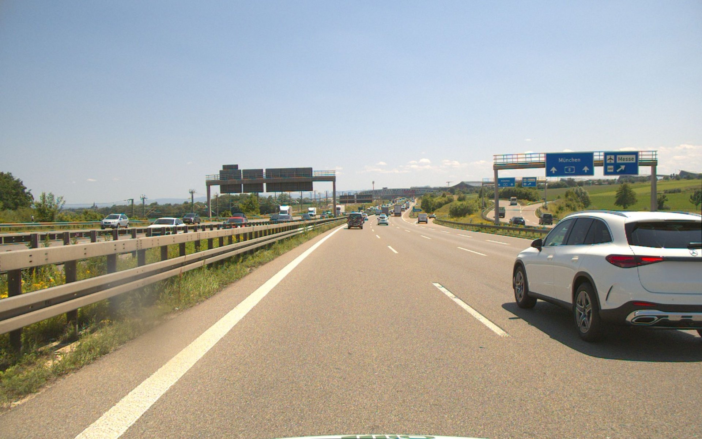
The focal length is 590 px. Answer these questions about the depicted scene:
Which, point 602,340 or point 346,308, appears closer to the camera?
point 602,340

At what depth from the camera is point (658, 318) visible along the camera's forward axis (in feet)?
19.5

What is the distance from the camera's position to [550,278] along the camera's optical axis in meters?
9.07

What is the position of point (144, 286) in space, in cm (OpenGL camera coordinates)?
(-332, -105, -922)

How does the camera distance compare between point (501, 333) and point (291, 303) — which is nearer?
point (501, 333)

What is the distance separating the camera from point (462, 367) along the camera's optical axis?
6241 mm

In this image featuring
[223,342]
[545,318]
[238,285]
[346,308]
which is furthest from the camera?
[238,285]

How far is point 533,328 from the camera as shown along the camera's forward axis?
8426 millimetres

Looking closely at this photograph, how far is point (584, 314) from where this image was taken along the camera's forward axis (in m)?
8.01

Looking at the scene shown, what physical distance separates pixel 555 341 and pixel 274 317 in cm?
416

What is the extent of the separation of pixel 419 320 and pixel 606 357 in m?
3.06

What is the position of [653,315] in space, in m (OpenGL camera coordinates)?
(2.98, -0.95, -5.91)

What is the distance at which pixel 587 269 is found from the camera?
304 inches

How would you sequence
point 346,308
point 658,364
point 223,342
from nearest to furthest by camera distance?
point 658,364 < point 223,342 < point 346,308

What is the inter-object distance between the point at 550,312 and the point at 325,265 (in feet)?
35.5

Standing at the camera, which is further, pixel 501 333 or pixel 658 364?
pixel 501 333

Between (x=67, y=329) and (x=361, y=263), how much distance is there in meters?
13.2

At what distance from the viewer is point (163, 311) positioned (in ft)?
29.7

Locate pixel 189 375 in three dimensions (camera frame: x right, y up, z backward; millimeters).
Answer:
(-1643, -1489, -5804)

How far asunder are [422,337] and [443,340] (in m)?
0.28

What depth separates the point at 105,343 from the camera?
6.67 metres

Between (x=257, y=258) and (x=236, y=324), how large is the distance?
41.0 feet

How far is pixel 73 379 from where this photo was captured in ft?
18.2
